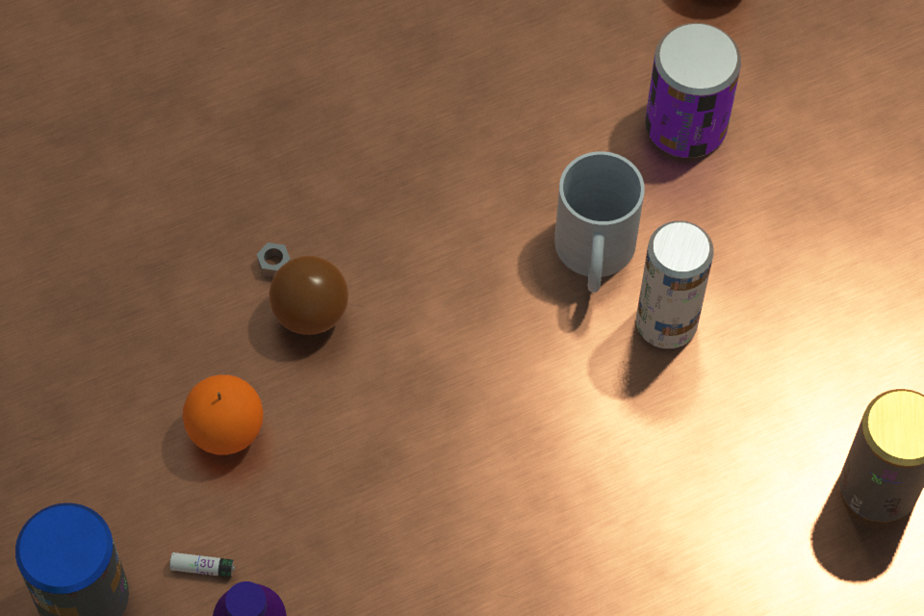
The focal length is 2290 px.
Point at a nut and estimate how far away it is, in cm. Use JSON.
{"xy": [269, 252], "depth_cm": 197.2}
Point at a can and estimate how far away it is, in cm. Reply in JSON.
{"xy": [886, 457], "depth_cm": 176.5}
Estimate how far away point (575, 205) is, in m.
1.987
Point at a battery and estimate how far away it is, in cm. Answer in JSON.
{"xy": [202, 564], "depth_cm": 183.1}
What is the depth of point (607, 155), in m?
1.923
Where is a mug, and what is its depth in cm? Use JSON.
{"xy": [599, 199], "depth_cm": 198.9}
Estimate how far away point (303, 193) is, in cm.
200.8
